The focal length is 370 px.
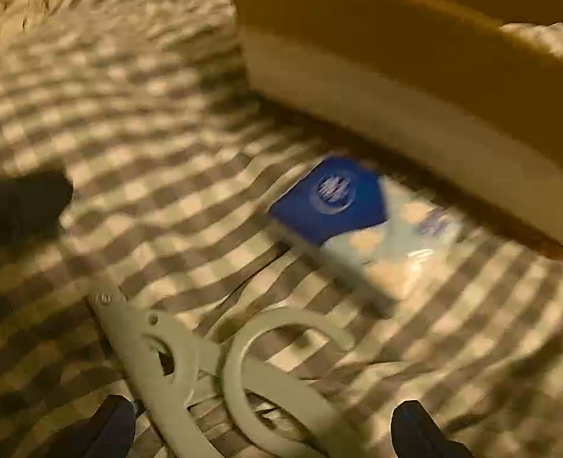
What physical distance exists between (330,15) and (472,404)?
17.5 centimetres

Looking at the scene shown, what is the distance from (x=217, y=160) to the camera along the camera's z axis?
199mm

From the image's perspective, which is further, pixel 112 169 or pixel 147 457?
pixel 112 169

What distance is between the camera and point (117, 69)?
20.1 cm

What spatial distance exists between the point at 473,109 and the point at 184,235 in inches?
5.59

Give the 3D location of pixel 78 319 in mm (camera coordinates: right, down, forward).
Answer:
(-85, 35, 134)

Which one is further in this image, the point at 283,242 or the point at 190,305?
the point at 283,242

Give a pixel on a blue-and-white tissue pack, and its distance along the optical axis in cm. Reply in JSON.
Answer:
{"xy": [363, 223], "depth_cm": 15.2}

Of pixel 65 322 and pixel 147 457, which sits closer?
pixel 147 457

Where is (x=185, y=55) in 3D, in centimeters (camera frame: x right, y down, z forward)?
(-6.4, -12.4, 23.1)

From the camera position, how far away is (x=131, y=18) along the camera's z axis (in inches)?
10.23

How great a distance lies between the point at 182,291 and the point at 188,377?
1.62 inches

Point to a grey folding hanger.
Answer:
[246,414]

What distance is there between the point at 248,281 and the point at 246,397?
0.176 feet

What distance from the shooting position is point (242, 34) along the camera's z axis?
0.192 metres

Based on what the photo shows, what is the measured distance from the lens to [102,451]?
0.071m

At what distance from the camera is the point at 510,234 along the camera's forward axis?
0.170 m

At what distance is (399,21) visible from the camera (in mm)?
129

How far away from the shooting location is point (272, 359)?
13.9cm
